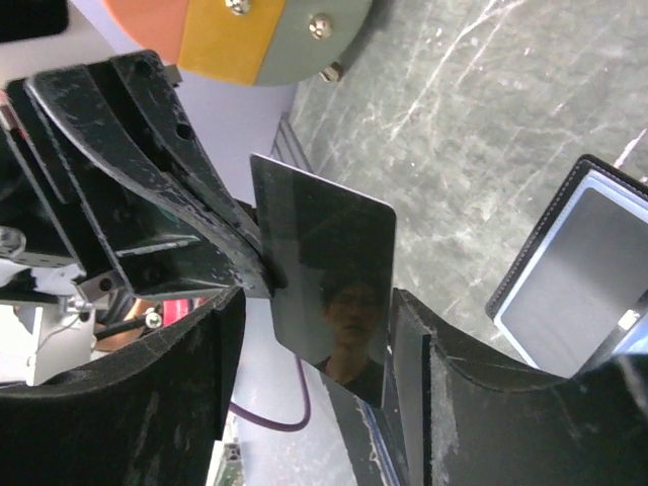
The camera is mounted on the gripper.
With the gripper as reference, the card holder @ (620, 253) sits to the right.
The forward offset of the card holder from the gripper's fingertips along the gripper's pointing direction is 4 cm.
